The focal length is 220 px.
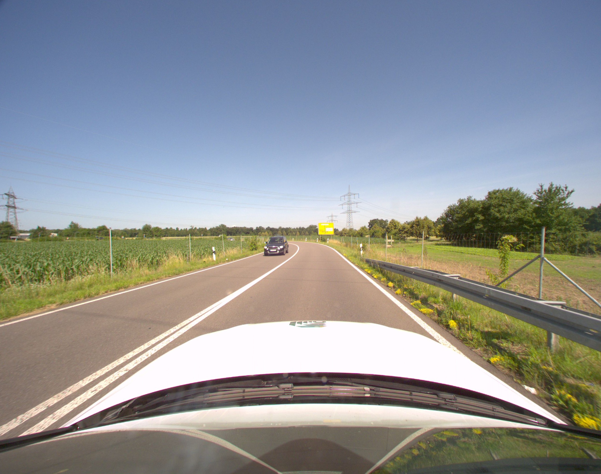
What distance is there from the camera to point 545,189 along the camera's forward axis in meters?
28.5

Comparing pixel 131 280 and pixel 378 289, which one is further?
pixel 131 280

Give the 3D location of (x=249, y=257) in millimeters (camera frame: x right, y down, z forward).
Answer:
(-4417, 1737, 17860)

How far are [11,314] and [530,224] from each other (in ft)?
150

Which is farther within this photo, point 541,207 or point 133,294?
point 541,207

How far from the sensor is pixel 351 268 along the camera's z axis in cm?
1045

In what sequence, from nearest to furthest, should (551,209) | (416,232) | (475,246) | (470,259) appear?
(470,259) → (551,209) → (475,246) → (416,232)

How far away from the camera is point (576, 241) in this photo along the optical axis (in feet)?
81.8

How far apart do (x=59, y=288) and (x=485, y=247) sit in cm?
4254

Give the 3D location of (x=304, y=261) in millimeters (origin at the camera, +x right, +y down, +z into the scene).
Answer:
(7, 1547, 13676)

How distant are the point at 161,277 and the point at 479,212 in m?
42.1

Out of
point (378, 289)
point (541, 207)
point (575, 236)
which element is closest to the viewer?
point (378, 289)

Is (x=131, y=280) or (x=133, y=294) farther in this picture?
(x=131, y=280)

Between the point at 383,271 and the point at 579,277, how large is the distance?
44.1ft

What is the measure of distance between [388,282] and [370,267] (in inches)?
115

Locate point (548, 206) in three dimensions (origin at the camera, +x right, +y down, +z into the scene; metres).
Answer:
(30.25, -3.59, 27.91)

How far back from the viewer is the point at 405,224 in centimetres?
7057

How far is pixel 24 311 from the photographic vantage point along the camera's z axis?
4.91 meters

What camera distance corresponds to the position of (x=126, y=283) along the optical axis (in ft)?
24.5

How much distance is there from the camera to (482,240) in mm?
36337

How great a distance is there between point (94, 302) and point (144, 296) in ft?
3.32

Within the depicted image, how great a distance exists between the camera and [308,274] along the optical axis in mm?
8905

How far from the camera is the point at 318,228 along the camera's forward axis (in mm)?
49275
